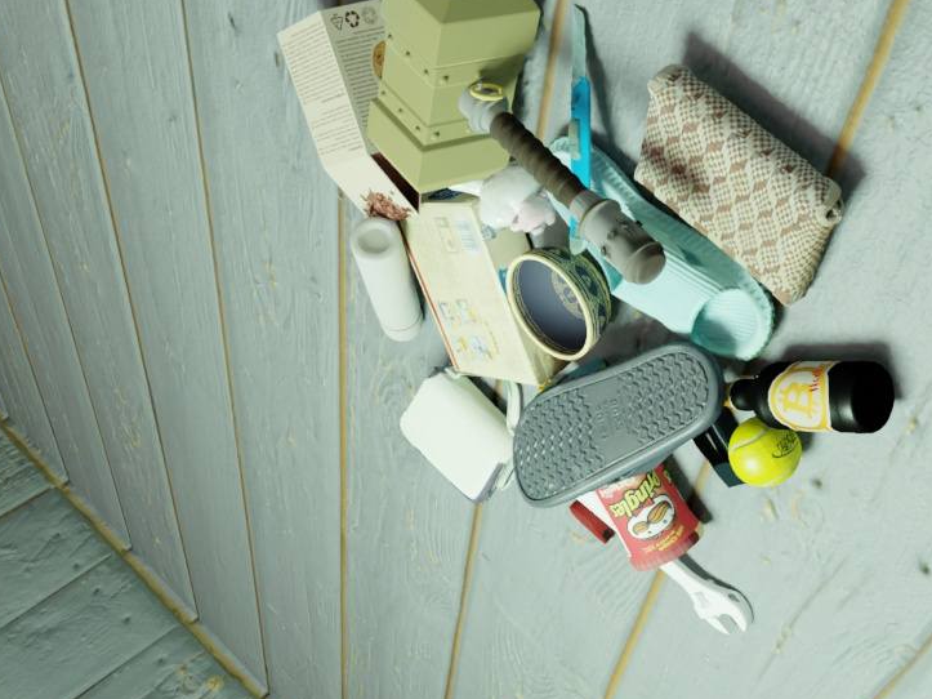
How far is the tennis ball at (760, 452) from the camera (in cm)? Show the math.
Edges: (727, 452), (802, 452)
True size across the view ≈ 6.8 cm
Apparent size = 802 - 727 = 75 px
Focal length ≈ 1180 px
Depth = focal length × true size / apparent size = 1180 × 6.8 / 75 = 107.0 cm
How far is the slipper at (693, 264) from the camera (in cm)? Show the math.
Edges: (557, 204), (745, 360)
True size across the view ≈ 21.6 cm
Apparent size = √((745 - 557)² + (360 - 204)²) = 244 px
Depth = focal length × true size / apparent size = 1180 × 21.6 / 244 = 104.5 cm
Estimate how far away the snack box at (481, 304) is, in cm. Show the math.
Edges: (456, 195), (509, 381)
True size across the view ≈ 20.5 cm
Apparent size = √((509 - 456)² + (381 - 195)²) = 193 px
Depth = focal length × true size / apparent size = 1180 × 20.5 / 193 = 125.3 cm
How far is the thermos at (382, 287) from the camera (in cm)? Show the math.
Edges: (369, 217), (405, 341)
True size across the view ≈ 14.6 cm
Apparent size = √((405 - 369)² + (341 - 217)²) = 129 px
Depth = focal length × true size / apparent size = 1180 × 14.6 / 129 = 133.6 cm
